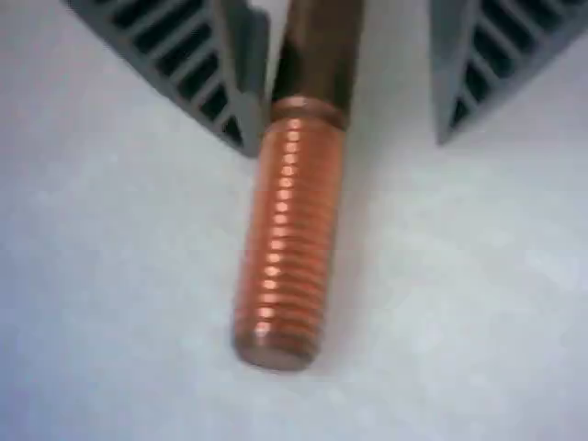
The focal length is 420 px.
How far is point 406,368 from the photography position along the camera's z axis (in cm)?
15.6

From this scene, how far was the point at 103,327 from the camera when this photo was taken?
0.136m

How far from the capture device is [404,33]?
10.2 cm

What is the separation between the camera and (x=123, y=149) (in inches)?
4.22

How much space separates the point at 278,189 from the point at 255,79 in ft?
0.087

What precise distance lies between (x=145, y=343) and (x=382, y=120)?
0.105 meters

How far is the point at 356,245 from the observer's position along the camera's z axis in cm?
13.3

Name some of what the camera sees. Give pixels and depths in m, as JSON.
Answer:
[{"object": "bolt", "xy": [287, 249], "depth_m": 0.096}]

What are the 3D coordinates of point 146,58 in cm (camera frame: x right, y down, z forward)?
(-2.2, -2.5, 6.8)

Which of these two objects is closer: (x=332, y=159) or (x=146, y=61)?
(x=146, y=61)

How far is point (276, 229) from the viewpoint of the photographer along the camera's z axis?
97mm

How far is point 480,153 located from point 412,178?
0.021 metres

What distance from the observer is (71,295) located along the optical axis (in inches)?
5.02

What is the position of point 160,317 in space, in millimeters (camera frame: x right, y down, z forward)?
(-41, 33, 137)

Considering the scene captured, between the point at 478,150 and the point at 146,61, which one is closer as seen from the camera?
the point at 146,61

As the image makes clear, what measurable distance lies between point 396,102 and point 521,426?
116 mm

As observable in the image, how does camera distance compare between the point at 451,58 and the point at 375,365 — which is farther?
the point at 375,365

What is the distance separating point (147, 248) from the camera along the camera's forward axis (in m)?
0.123
